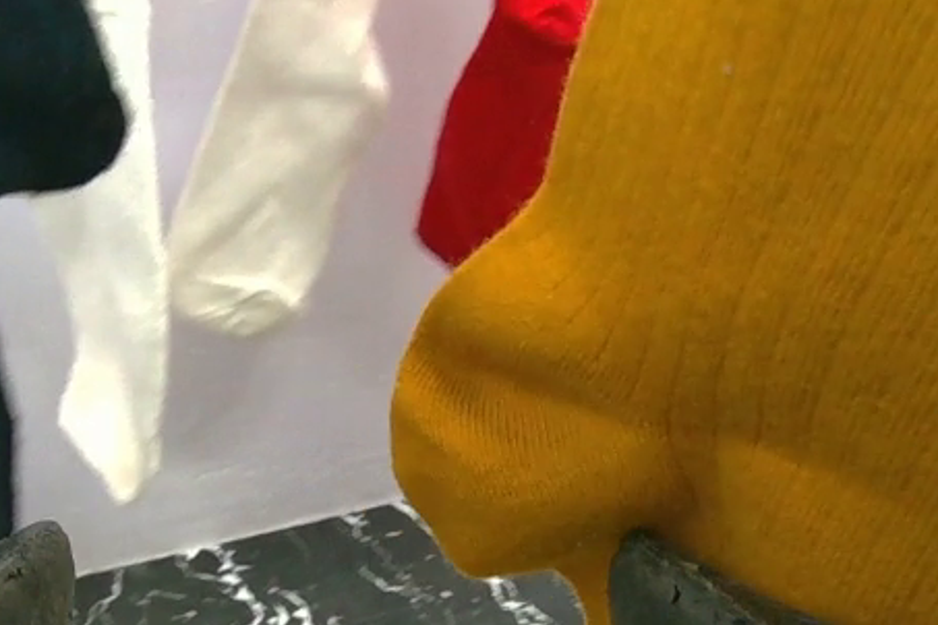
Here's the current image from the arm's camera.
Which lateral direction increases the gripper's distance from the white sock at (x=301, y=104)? right
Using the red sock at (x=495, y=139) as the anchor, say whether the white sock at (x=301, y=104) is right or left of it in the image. left
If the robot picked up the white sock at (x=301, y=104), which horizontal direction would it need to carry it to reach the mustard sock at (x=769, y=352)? right
